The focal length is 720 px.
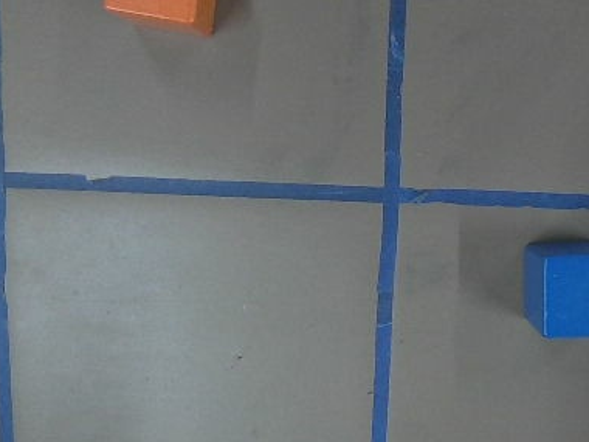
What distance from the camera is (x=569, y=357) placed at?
17.66 inches

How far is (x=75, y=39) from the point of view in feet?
1.496

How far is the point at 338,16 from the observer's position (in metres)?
0.441

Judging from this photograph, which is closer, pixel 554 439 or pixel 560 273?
pixel 560 273

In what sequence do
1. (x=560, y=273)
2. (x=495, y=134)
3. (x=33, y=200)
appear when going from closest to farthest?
(x=560, y=273), (x=495, y=134), (x=33, y=200)

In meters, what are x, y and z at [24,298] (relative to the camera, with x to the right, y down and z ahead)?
(-0.170, 0.050, 0.475)

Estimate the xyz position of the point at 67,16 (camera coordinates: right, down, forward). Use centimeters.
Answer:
(-13.4, -12.1, 45.5)

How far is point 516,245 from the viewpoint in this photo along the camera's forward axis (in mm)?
445

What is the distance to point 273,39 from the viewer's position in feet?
1.462

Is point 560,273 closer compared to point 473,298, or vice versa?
point 560,273

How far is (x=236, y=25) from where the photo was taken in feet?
1.466

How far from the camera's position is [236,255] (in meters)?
0.460

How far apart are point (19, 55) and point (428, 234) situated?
270 millimetres

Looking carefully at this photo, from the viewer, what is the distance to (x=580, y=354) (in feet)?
1.469

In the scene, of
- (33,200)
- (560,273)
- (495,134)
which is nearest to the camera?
(560,273)

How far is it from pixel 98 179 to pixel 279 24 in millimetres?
146

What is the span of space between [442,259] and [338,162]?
3.53 inches

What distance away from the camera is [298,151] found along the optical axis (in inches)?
17.75

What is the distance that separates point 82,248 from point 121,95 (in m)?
0.098

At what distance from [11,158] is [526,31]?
323 mm

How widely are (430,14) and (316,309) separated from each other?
19.4cm

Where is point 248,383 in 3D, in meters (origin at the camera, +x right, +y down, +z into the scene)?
(-0.030, 0.106, 0.468)
